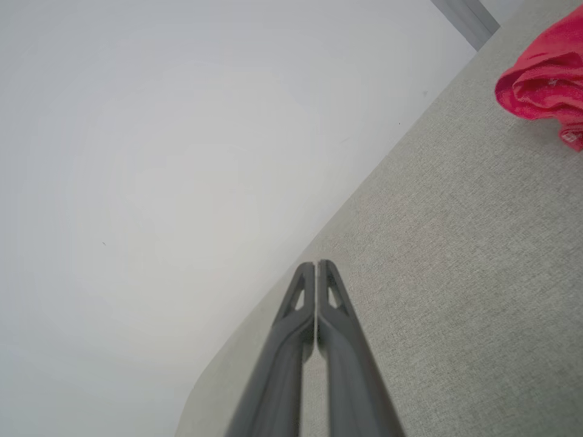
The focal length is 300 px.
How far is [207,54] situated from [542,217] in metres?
0.456

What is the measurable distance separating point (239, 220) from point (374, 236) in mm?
305

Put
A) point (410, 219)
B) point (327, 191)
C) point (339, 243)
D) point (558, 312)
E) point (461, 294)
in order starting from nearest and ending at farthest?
1. point (558, 312)
2. point (461, 294)
3. point (410, 219)
4. point (339, 243)
5. point (327, 191)

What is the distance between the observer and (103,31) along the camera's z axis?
413mm

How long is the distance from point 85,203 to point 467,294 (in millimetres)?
571

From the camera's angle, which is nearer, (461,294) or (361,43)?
(461,294)

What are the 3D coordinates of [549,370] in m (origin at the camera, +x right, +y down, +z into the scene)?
(0.127, 0.075, 0.133)

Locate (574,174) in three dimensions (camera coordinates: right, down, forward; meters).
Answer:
(0.168, -0.026, 0.161)

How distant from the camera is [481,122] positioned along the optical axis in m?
0.257

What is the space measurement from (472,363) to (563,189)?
11.7cm

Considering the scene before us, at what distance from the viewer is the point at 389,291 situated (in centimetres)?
25.1

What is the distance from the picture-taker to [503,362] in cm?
15.2

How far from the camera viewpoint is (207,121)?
47.9 cm

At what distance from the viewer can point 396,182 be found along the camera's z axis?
33.1cm

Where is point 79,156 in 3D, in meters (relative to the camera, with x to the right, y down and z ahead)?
(-0.330, -0.097, 0.477)

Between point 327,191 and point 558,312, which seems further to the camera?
point 327,191

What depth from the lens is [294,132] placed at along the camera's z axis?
19.55 inches

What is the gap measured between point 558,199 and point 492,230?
0.136 ft

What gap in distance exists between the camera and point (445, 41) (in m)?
0.468

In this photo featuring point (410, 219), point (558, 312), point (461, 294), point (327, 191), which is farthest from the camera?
point (327, 191)

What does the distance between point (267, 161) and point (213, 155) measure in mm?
90

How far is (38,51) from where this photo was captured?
0.414 m

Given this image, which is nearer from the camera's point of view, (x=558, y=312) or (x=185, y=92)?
(x=558, y=312)
